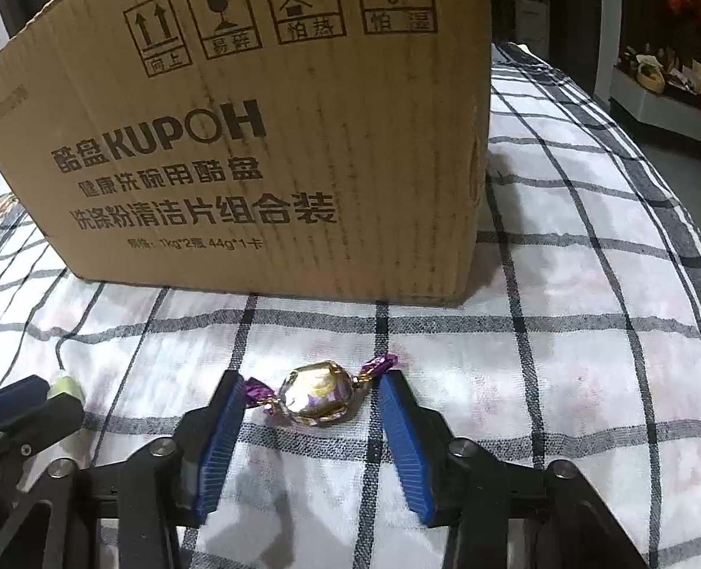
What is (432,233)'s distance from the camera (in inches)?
4.67

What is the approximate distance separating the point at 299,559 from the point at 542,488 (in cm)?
8.0

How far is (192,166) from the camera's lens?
0.109 m

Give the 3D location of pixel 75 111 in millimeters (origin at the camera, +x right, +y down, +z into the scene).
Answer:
(-97, -63, 91)

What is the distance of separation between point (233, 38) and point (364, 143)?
0.046 meters

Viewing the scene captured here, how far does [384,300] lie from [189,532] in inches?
4.95

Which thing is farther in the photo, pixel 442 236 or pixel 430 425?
pixel 442 236

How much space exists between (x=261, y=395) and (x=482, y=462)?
83mm

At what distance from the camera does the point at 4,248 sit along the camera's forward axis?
255 millimetres

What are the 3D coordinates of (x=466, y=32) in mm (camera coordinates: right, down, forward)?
(29, -58, 66)

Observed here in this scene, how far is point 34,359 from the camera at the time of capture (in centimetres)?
15.6

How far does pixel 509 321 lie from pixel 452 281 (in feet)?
0.112

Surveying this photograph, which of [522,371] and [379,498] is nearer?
[379,498]

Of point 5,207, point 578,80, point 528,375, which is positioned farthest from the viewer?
point 578,80

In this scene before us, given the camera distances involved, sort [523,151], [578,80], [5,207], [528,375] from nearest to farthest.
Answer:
[528,375], [523,151], [5,207], [578,80]

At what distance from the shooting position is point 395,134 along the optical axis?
0.300ft

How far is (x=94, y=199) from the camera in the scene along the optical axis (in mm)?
127

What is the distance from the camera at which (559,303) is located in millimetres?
145

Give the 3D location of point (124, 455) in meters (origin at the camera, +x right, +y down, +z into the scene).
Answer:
(-0.094, 0.074, 0.119)

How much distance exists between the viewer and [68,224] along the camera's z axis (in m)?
0.144

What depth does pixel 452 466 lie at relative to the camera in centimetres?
7.6

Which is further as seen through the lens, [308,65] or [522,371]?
[522,371]
